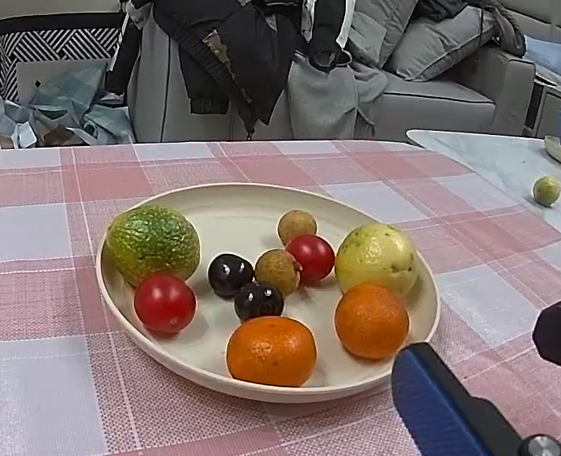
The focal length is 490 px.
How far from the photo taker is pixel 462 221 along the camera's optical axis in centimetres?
41.8

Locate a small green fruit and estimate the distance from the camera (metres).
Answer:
(547, 191), 0.710 metres

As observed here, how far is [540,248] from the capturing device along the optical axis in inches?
15.68

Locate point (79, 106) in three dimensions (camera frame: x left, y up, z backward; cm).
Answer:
(66.0, 40.5, -148.0)

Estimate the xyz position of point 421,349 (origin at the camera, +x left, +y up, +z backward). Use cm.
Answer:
(-3.4, -2.8, -10.9)

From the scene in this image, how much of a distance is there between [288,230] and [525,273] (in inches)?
7.88

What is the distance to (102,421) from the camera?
0.606ft

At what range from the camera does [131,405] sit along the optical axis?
0.196 metres

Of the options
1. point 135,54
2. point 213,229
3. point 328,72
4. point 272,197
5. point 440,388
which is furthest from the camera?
point 135,54

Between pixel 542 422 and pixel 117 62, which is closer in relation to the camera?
pixel 542 422

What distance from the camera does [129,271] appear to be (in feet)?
0.790

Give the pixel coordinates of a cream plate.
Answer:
(420,331)

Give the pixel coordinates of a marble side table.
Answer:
(479, 166)

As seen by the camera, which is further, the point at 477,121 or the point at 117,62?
the point at 477,121

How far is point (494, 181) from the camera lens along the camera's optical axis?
79.0cm

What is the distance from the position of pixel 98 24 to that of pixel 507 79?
1.466 meters

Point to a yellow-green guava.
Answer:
(377, 258)

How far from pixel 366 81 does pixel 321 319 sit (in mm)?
1133

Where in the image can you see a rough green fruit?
(154, 246)

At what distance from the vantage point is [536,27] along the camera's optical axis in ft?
7.448

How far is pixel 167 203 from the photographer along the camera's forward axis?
12.36 inches

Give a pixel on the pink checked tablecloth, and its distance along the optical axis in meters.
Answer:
(46, 260), 0.272 meters

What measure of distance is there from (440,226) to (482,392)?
0.187m
